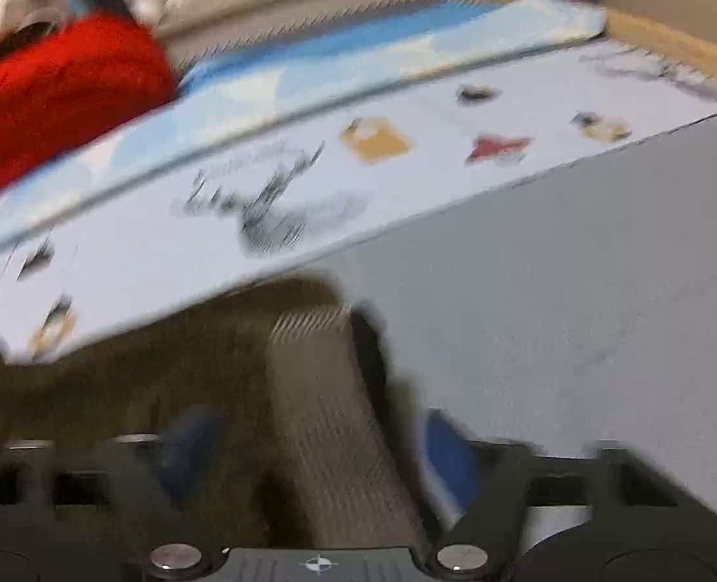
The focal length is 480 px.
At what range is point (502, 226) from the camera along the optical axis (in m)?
0.397

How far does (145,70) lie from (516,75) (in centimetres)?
65.9

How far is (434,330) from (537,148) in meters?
0.284

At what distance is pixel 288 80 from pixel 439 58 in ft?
0.880

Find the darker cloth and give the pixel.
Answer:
[130,373]

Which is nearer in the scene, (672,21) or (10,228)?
(10,228)

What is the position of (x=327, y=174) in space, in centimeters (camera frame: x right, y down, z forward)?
(-3.3, -12.8, 52.4)

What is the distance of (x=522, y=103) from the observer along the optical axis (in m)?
0.587

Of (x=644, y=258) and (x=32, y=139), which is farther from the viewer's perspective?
(x=32, y=139)

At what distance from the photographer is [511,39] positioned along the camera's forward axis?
2.552ft

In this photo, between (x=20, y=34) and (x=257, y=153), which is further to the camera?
(x=20, y=34)

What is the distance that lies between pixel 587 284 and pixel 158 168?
1.864 feet

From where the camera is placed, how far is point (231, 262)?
0.431 m

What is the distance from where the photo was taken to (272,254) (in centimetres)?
42.5

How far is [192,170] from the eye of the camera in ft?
2.022

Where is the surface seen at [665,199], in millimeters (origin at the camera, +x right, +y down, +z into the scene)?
(287, -86, 385)

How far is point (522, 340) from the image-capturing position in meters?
0.301

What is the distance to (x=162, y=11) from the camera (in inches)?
45.88
